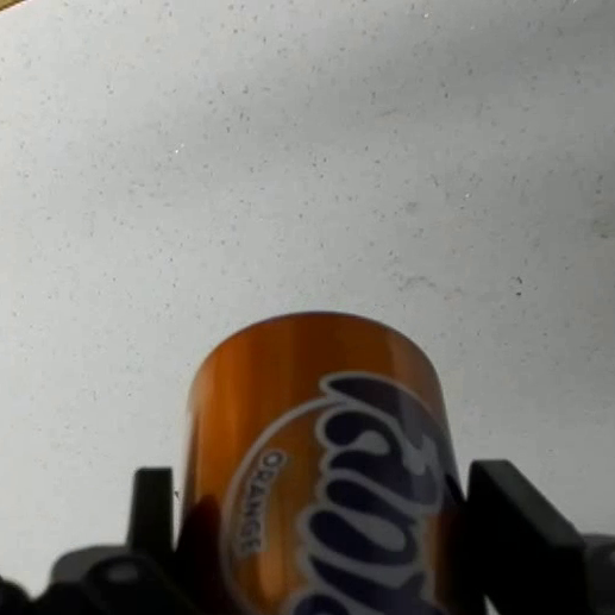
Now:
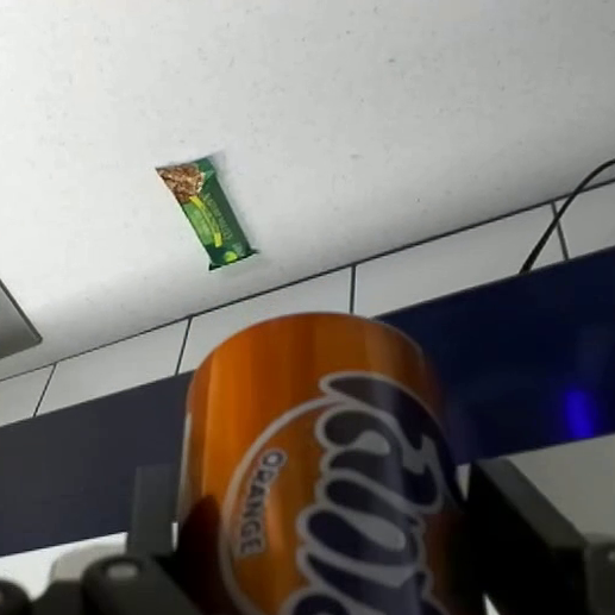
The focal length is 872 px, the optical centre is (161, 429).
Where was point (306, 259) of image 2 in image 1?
hidden
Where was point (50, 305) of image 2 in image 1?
hidden
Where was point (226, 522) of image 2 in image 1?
moved
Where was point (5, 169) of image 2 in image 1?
[11, 458]
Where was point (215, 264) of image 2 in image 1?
hidden
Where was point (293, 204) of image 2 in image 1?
hidden
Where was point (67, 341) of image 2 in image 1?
out of view
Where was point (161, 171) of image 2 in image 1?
hidden
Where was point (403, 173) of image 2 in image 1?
hidden
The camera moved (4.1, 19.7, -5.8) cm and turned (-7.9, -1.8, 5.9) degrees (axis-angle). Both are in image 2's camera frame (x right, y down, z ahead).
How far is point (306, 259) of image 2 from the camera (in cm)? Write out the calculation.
Same point in image 1: hidden, so can't triangulate
Depth by eye ≈ 92.6 cm
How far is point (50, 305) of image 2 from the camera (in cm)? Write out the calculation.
Same point in image 1: hidden, so can't triangulate
Depth by eye ≈ 103.8 cm
